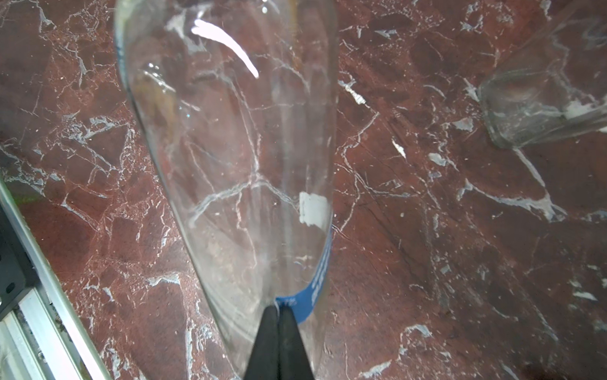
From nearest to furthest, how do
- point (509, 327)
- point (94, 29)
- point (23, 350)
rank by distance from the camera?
point (509, 327) < point (23, 350) < point (94, 29)

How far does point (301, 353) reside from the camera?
0.074 metres

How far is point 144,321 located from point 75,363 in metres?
0.075

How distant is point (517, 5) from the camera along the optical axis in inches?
8.38

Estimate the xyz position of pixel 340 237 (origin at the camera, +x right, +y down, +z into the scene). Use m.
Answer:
(0.028, 0.034, 0.208)

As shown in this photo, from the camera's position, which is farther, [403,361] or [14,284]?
[14,284]

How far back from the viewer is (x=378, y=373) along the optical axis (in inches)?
7.81

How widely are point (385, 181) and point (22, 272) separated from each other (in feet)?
1.096

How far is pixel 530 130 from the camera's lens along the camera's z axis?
20.5 cm

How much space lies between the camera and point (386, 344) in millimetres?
200

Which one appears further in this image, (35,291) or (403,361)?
(35,291)

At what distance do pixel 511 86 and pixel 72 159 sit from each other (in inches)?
15.41

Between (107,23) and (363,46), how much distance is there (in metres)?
0.266

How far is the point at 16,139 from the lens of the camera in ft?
0.791

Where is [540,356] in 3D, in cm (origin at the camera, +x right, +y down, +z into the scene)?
(15.2, 10.0, 19.3)

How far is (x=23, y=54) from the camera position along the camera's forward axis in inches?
9.84

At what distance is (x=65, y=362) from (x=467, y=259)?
34.2cm

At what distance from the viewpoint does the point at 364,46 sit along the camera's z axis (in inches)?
8.65

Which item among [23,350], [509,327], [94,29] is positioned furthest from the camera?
[94,29]

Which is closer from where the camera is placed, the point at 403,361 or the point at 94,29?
the point at 403,361

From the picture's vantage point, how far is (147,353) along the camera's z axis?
212mm

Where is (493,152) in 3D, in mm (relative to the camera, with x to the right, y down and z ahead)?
(139, -27, 205)

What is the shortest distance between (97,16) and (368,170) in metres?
0.319
